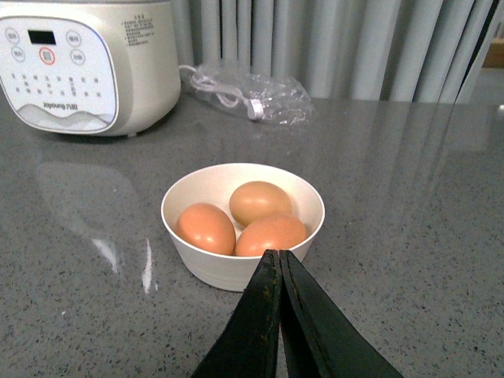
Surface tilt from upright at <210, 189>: 22 degrees
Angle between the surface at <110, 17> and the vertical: 9 degrees
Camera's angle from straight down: 58 degrees
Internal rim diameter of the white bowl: 4.4 inches
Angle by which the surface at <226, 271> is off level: 73 degrees
